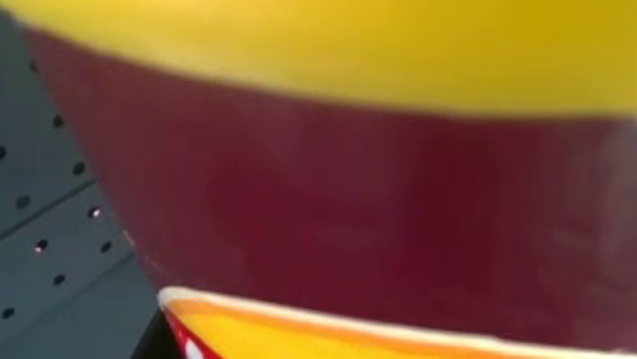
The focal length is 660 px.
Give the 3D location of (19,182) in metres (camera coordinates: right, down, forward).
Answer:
(-0.114, 0.001, 0.252)

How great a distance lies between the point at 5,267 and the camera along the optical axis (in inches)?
10.43

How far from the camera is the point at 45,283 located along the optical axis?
0.285 meters

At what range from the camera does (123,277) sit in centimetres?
31.9

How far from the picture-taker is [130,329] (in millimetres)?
304

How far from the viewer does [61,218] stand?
0.276 metres

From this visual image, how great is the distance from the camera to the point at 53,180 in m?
0.264

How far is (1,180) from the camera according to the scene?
246 mm

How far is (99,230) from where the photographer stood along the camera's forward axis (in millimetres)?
295

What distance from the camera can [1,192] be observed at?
24.8 centimetres
